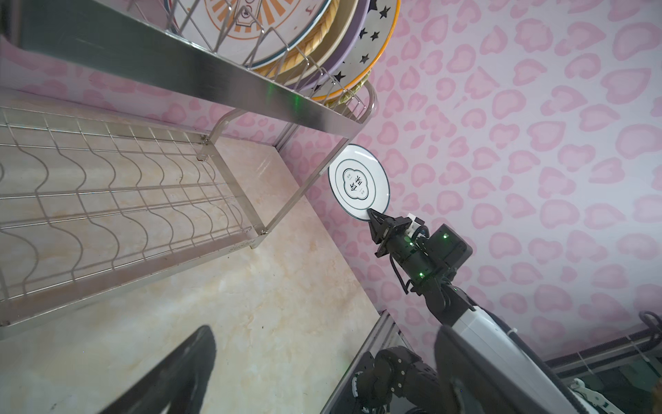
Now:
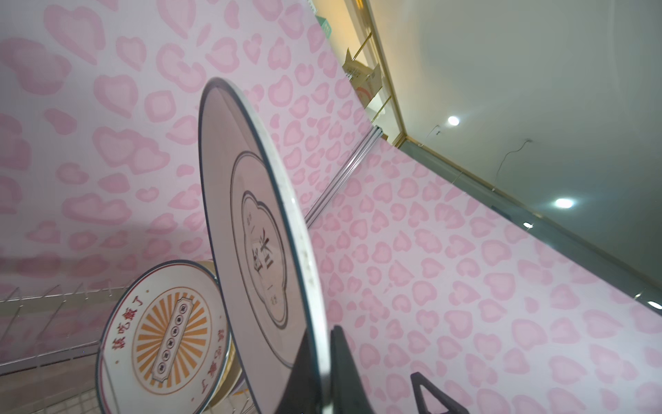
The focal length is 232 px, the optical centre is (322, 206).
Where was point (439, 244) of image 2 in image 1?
[550, 38]
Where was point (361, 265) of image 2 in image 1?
[430, 77]
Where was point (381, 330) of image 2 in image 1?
[442, 148]
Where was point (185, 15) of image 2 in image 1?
out of view
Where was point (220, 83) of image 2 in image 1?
moved
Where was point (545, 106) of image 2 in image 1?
out of view
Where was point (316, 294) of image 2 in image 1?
moved
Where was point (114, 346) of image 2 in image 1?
out of view
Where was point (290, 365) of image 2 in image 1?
moved
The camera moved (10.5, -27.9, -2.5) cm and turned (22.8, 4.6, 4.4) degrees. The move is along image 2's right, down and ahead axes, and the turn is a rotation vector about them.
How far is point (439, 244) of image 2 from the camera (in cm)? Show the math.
Match in image 1: (550, 38)
Lens distortion: small, but non-square pixels can throw off triangulation
Depth by eye ≈ 73.8 cm
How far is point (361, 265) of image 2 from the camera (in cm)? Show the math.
Match in image 1: (430, 77)
Lens distortion: small, but non-square pixels can throw off triangulation
Depth by eye ≈ 83.2 cm
